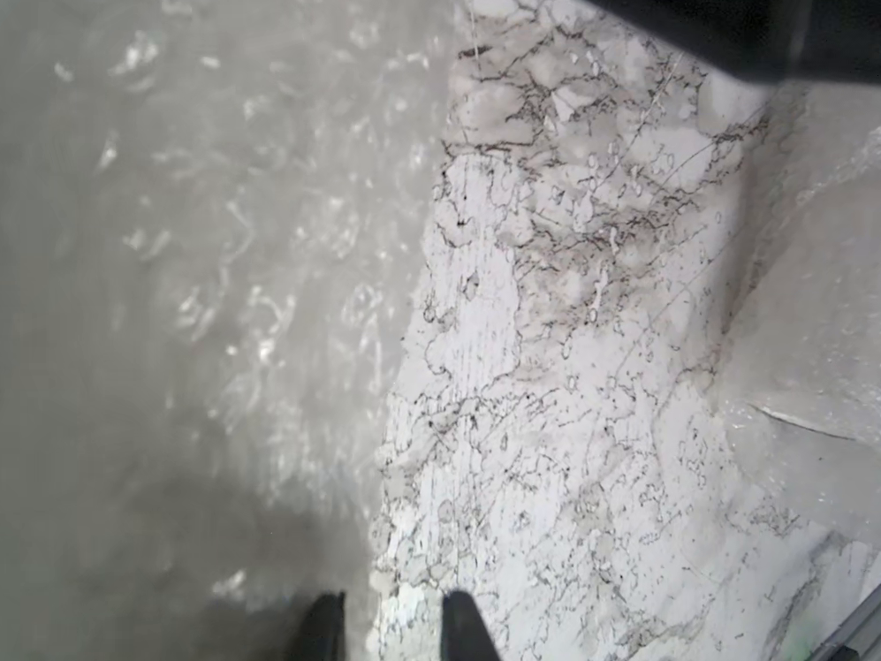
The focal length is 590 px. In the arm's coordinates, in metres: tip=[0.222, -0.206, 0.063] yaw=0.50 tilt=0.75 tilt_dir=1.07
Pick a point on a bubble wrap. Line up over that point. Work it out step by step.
Bubble wrap: pixel (869, 330)
Spot straight below the gripper: (229, 500)
Offset right in the image ≈ 0.262 m
Offset up in the image ≈ 0.018 m
Image right, in the arm's axes = (cos(yaw), sin(yaw)) = (cos(0.50), sin(0.50)) = (0.878, 0.479)
Image up, in the arm's axes = (-sin(yaw), cos(yaw)) = (-0.479, 0.878)
Move = offset right · image right + offset up · image up = 0.262 · (0.878, 0.479) + 0.018 · (-0.479, 0.878) = (0.221, 0.141) m
Target = tip + move = (0.222, -0.206) + (0.221, 0.141) = (0.443, -0.065) m
Distance to move = √(0.221² + 0.141²) = 0.262 m
Lined up before moving (within 0.02 m)? 0.262 ≥ 0.02, so no
